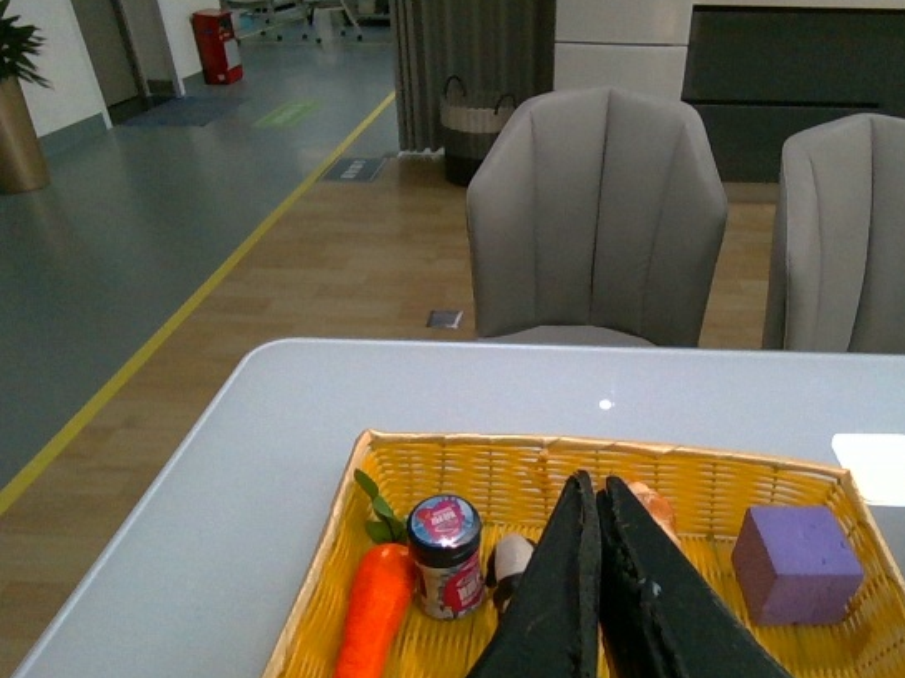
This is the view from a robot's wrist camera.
What's the minimum gripper opening that fits around the purple cube at x=799, y=569? Answer: ~8.6 cm.
Estimate how far from the lens the carrot at x=382, y=590 is. Answer: ~42.6 cm.
